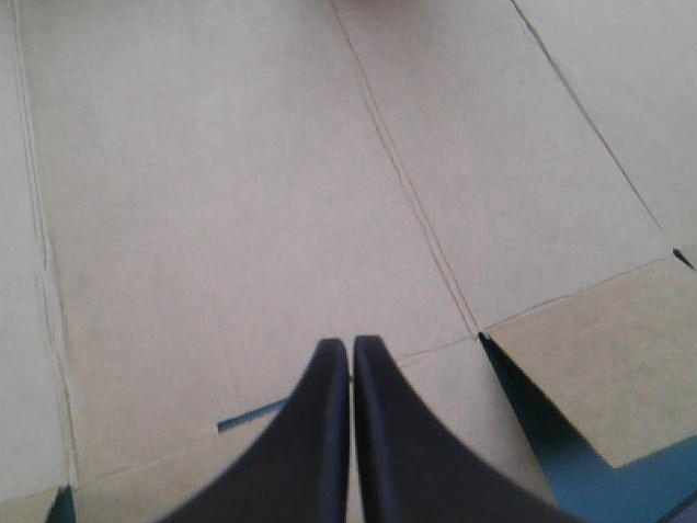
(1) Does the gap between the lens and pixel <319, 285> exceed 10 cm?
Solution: Yes
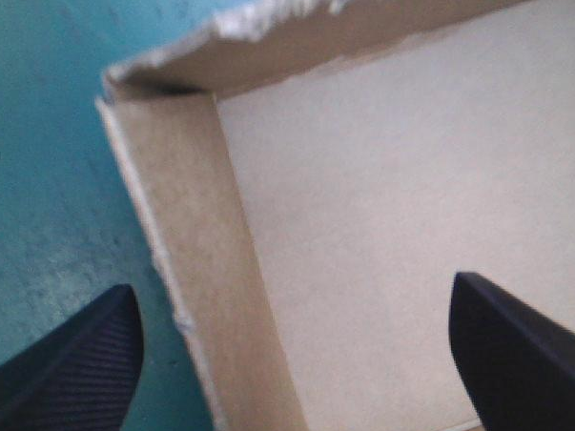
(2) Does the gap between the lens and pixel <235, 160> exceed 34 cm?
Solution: No
